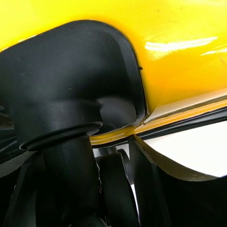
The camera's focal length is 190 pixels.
What's the distance to the point at (168, 68) from the camera position in inches? Answer: About 3.6 inches.
Estimate the distance between the camera and the black wheel @ (112, 184). Measure in inches. Answer: About 4.2 inches.
Could you estimate how far the point at (68, 208) is from the camera in inches? Answer: About 3.6 inches.
What's the straight distance from the point at (68, 208) over to the black wheel @ (112, 184) in inches? Answer: About 1.1 inches.
